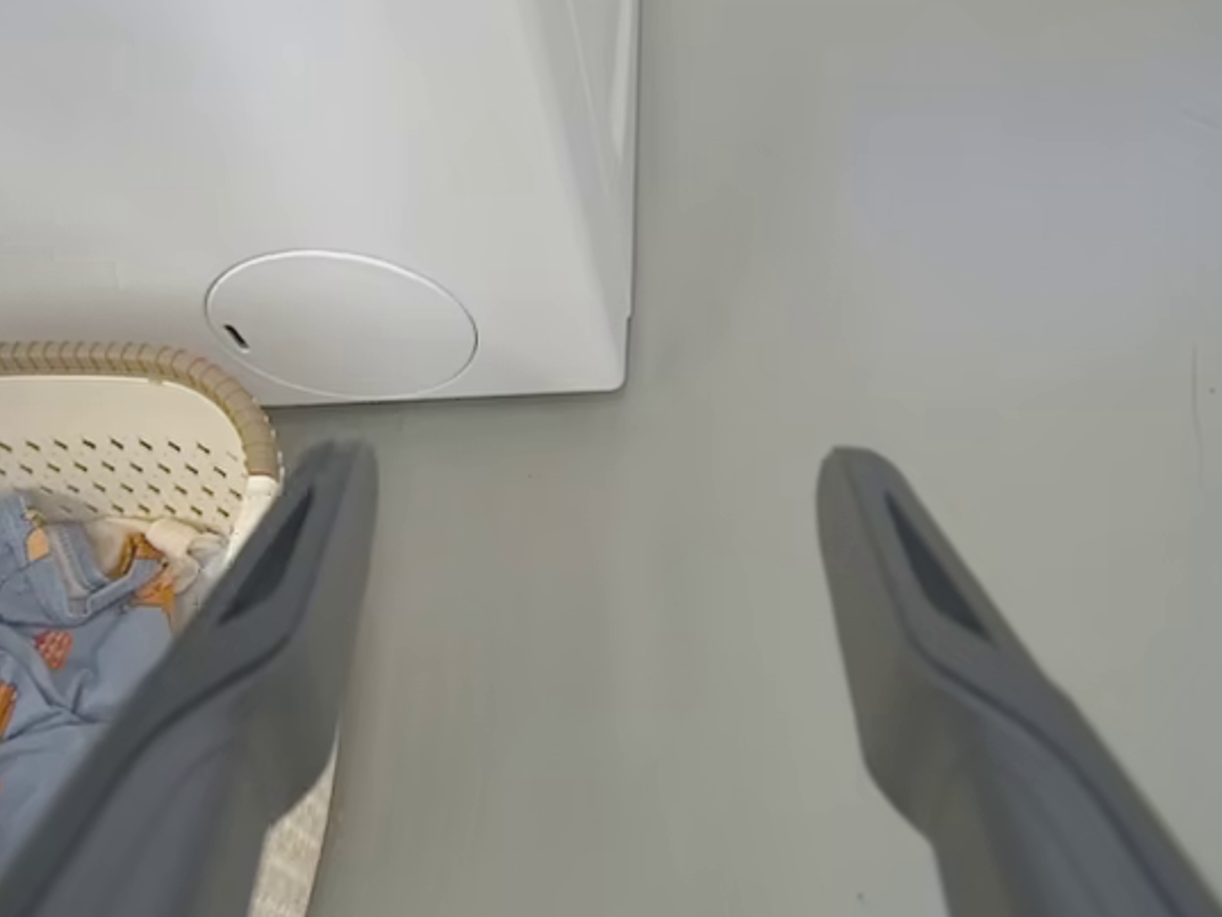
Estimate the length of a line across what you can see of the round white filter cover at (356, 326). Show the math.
Physical span: about 10.2 cm
Edge pixels: (215, 326), (474, 326)
Apparent span = 474 - 215 = 259 px
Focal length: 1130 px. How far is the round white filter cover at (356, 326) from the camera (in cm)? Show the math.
Depth = focal length * physical span / apparent span = 1130 * 10.2 / 259 = 44.5 cm
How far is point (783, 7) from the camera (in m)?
0.603
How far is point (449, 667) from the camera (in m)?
0.431
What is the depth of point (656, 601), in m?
0.431
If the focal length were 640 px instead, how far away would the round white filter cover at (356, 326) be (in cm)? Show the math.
Depth = focal length * physical span / apparent span = 640 * 10.2 / 259 = 25.2 cm
